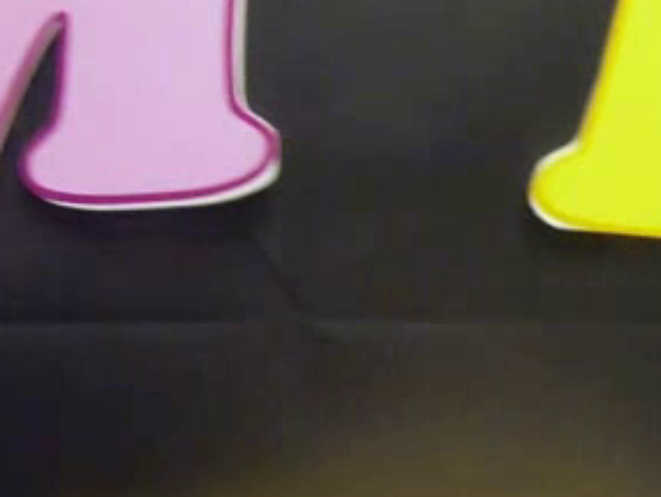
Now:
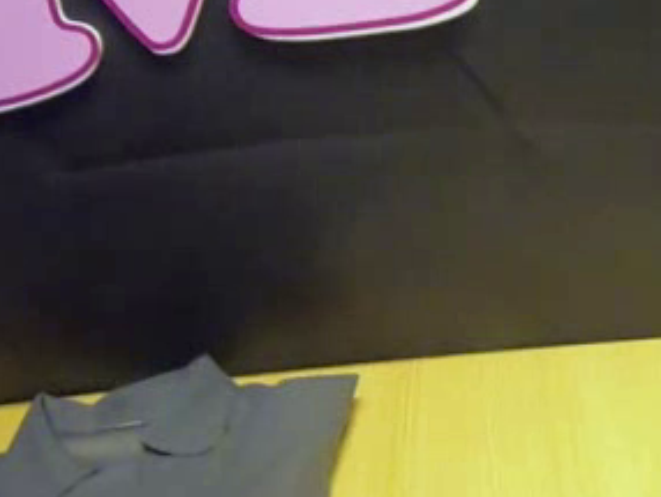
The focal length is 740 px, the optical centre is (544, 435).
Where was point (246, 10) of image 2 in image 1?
[38, 168]
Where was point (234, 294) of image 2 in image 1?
[24, 477]
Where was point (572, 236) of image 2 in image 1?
[369, 435]
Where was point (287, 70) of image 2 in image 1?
[77, 240]
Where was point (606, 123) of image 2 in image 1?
[407, 313]
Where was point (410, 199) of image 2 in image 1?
[198, 390]
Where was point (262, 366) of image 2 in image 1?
out of view
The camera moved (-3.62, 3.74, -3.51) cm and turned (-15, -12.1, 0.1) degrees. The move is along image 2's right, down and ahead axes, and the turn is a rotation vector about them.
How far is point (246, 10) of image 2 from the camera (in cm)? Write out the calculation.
Match in image 1: (38, 168)
Lens distortion: too large to triangulate
Depth by eye ≈ 36.5 cm
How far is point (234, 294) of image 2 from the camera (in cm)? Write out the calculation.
Match in image 1: (24, 477)
Lens distortion: too large to triangulate
Depth by eye ≈ 55.8 cm
